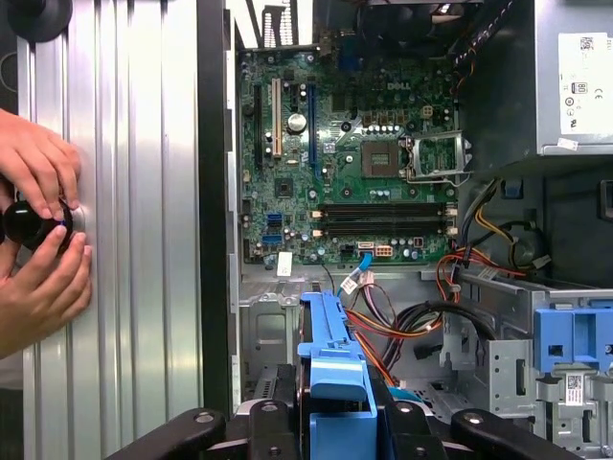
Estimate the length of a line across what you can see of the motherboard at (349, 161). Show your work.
Actual size ≈ 24.3 cm
Endpoints: (349, 37), (350, 262)
Size in pixels = √((350 − 349)² + (262 − 37)²) = 225 px
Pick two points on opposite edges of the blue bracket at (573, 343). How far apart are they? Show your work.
Actual size ≈ 3.9 cm
Endpoints: (573, 310), (573, 362)
Size in pixels = 362 − 310 = 52 px
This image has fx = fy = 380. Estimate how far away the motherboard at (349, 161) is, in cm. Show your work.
Depth = focal length × actual size / size in pixels = 380 × 24.3 / 225 = 41.0 cm
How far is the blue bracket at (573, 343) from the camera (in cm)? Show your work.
Depth = focal length × actual size / size in pixels = 380 × 3.9 / 52 = 28.5 cm
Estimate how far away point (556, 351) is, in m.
0.28
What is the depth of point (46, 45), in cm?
45.0
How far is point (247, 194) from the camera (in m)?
0.43
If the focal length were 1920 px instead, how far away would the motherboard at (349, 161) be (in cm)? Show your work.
Depth = focal length × actual size / size in pixels = 1920 × 24.3 / 225 = 207.4 cm
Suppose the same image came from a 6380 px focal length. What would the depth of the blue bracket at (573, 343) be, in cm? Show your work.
Depth = focal length × actual size / size in pixels = 6380 × 3.9 / 52 = 478.5 cm
